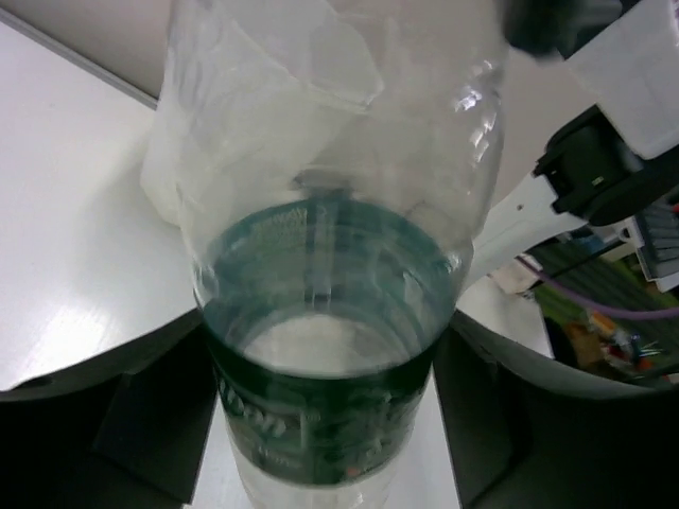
Depth check: is point (x=22, y=199) in front of point (x=108, y=122) from the camera's point of view? True or false?
true

distance camera point (x=472, y=338)
Give it in m.
0.102 m

how far between point (x=193, y=475) and point (x=85, y=316)
Give it in m.
0.385 m

Does the camera see point (x=52, y=45) from a shorter distance than point (x=228, y=460)? True or false?
false

Quick one: depth of point (x=193, y=475) in m?
0.115 m

